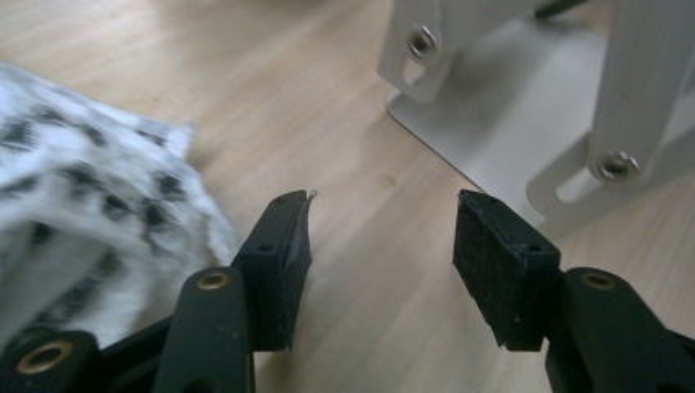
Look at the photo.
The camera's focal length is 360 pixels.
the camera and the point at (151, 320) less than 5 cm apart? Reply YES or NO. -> NO
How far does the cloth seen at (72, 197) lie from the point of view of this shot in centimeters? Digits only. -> 8.9
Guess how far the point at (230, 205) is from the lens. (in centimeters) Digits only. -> 12.2
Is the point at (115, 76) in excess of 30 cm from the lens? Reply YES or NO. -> NO
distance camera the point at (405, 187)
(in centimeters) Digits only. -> 13.6
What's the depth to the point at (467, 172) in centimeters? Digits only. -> 14.3
